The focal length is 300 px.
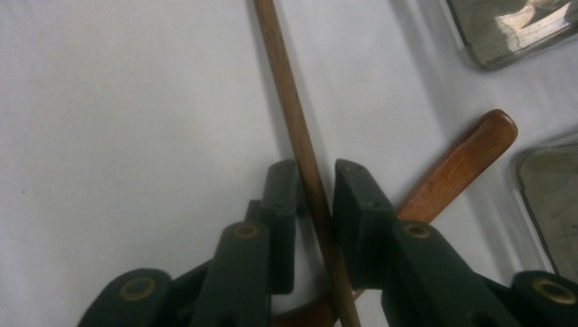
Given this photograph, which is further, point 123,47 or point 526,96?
point 526,96

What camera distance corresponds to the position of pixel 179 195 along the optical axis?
10.7 cm

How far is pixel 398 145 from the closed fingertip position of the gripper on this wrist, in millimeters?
39

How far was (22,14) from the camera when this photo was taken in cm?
10.4

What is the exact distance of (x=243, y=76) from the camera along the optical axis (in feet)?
0.371

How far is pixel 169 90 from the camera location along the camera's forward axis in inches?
4.29

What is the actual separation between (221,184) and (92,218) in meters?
0.046

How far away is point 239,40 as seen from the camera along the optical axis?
114 millimetres

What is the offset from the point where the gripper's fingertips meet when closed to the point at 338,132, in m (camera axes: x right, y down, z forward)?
(0.011, -0.019, 0.004)

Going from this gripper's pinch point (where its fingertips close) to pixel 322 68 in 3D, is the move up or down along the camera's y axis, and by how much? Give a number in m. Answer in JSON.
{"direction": "up", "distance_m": 0.044}

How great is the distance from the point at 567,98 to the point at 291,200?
0.469ft

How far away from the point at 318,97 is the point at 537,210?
100 mm

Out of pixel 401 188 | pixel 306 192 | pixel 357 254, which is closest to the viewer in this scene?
pixel 357 254

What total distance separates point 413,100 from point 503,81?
0.143 feet

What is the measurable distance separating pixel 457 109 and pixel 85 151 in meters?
0.146

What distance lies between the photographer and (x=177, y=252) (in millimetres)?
106

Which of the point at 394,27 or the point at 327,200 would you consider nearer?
the point at 327,200

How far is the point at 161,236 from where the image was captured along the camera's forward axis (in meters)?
0.105

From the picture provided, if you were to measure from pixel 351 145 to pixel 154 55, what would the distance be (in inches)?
3.21

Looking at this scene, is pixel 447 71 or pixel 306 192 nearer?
pixel 306 192

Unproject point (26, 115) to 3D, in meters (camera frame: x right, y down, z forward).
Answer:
(-0.091, -0.017, 0.102)

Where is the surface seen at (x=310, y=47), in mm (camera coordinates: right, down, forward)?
(9, -46, 117)

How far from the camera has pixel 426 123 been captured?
0.400ft

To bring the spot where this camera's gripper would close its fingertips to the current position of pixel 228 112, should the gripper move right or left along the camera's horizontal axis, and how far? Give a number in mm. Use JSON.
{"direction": "left", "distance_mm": 31}

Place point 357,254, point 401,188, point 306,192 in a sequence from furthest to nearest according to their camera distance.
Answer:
1. point 401,188
2. point 306,192
3. point 357,254

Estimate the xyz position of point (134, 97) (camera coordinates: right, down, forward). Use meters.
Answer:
(-0.056, -0.024, 0.107)

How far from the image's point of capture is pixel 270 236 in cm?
6.7
